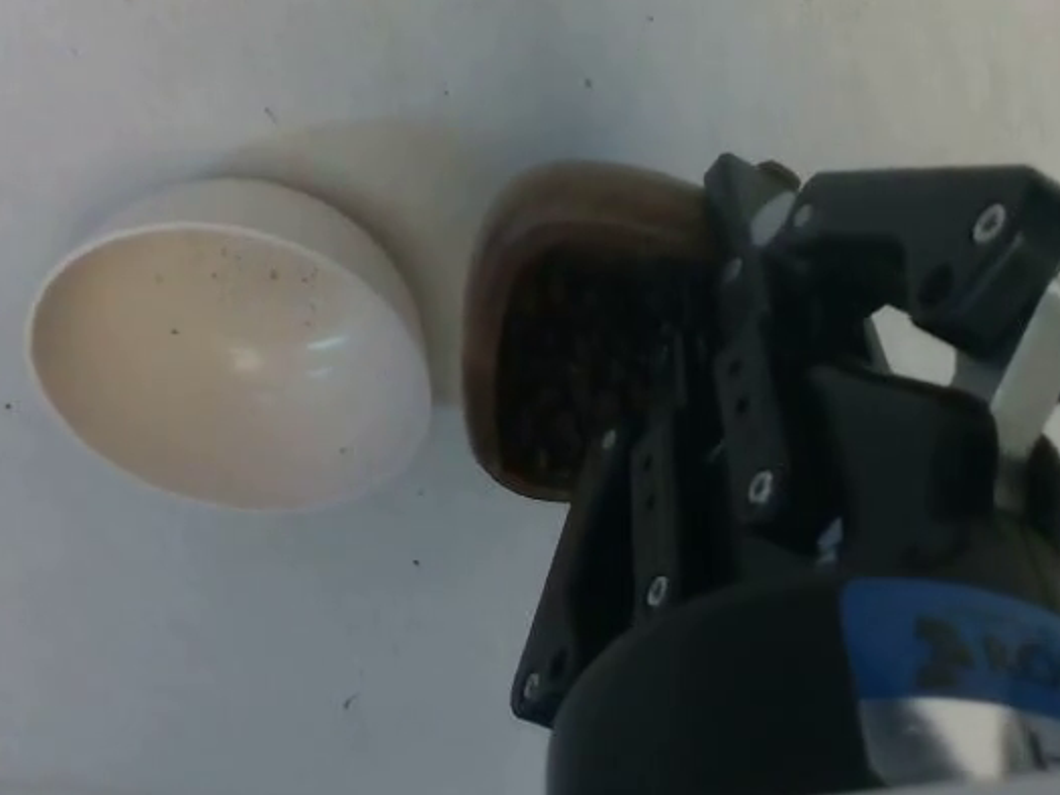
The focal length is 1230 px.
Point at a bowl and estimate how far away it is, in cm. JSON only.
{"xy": [231, 369], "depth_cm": 42.4}
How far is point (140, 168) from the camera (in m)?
0.39
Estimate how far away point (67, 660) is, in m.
0.57
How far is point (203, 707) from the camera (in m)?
0.60
